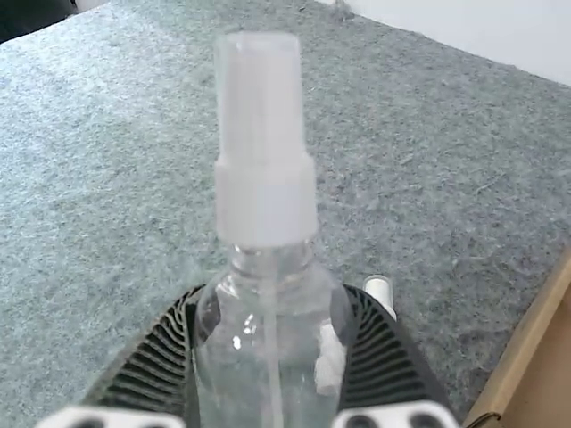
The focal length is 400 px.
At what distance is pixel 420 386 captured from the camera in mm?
82

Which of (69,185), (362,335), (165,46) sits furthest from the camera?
(165,46)

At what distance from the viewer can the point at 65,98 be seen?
39.6 cm

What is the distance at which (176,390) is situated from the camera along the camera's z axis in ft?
0.277

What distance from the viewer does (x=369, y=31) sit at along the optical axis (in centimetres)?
48.2

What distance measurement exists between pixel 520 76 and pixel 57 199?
1.435 ft

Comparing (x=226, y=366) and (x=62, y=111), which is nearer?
(x=226, y=366)

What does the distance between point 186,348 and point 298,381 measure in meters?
0.031

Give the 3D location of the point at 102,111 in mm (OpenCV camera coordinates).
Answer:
(-169, -94, 380)

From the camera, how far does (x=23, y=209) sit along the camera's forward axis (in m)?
0.308

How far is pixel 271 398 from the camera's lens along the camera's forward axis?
10.7 cm

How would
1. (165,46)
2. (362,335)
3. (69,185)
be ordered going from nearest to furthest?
(362,335)
(69,185)
(165,46)

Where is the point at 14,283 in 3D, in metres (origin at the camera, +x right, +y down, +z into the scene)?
(-0.179, 0.048, 0.272)

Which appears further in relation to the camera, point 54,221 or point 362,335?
point 54,221

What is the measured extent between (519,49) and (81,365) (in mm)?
473

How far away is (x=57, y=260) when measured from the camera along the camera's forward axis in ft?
0.923

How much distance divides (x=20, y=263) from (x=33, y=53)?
30.3 cm

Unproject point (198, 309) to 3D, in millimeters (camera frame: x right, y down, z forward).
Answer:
(-23, 27, 110)

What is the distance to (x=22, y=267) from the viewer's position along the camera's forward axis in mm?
279

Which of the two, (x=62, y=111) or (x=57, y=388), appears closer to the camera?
(x=57, y=388)

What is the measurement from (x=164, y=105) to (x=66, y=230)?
5.83 inches

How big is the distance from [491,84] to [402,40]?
0.368 feet

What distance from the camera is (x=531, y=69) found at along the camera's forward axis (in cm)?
41.0
